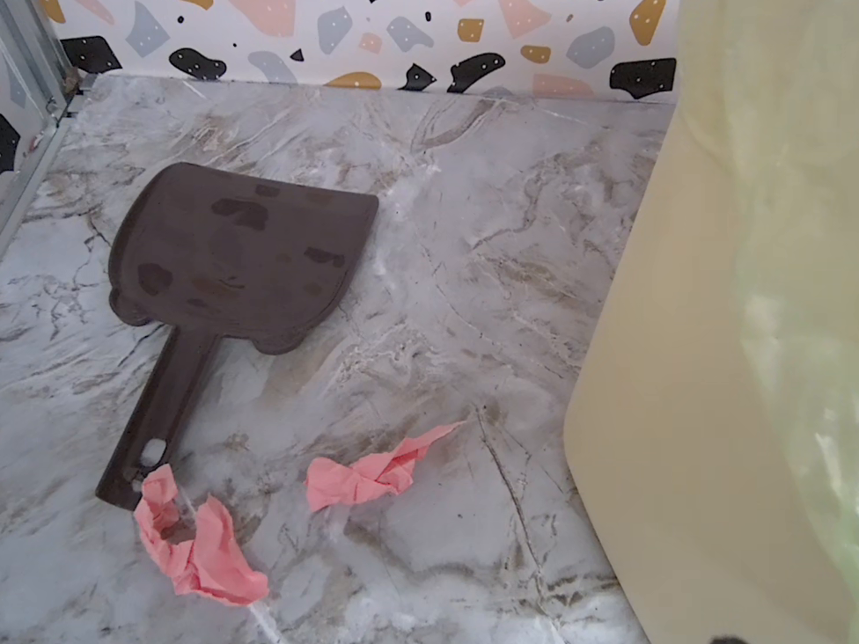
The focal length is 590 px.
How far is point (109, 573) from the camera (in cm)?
30.1
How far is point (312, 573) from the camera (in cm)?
30.1
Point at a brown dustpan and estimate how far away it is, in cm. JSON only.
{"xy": [234, 258], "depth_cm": 40.0}
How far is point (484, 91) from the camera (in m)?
0.543
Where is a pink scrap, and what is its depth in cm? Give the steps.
Position in the image: (204, 566)
Endpoints: (149, 475), (236, 605)
Span in pixels = sqrt((236 - 149)**2 + (605 - 475)**2) = 156 px
Physical span ~ 7.2 cm
Distance = focal length * physical span / span in pixels = 590 * 7.2 / 156 = 27.2 cm
